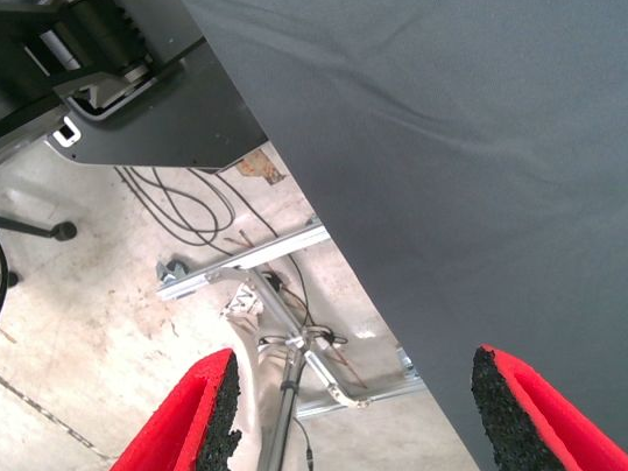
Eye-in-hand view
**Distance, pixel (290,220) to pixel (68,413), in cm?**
Approximately 173.5 centimeters

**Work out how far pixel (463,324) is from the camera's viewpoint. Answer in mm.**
Approximately 324 millimeters

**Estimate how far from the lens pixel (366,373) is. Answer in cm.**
Approximately 174.7 centimeters

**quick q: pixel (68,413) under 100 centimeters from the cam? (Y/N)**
N

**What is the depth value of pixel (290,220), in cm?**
Approximately 139.6 centimeters

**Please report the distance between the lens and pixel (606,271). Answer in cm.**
Approximately 28.3 centimeters

